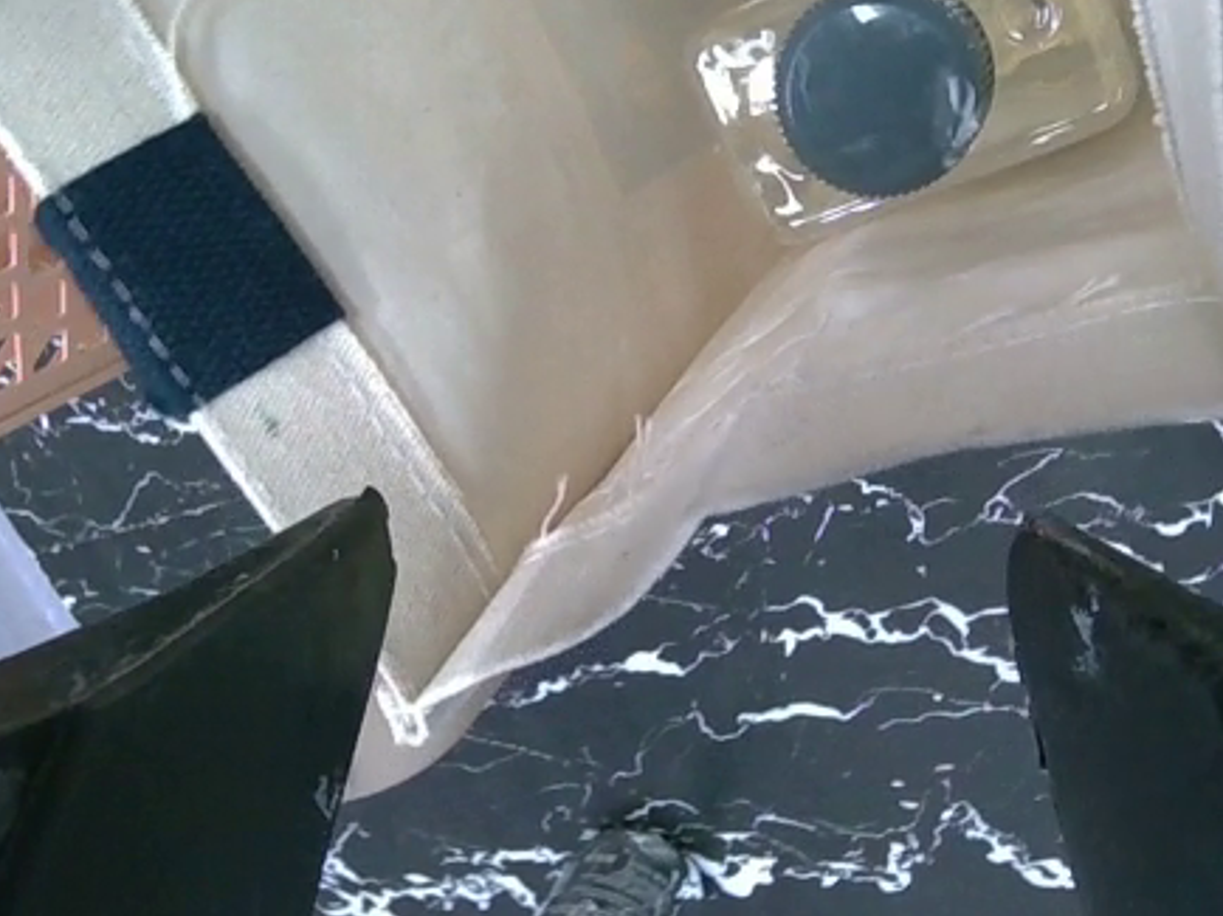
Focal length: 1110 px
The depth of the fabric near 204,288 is 0.168 m.
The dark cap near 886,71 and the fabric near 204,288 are 0.112 m apart.
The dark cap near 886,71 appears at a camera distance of 0.179 m.
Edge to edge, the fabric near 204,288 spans 0.029 m.
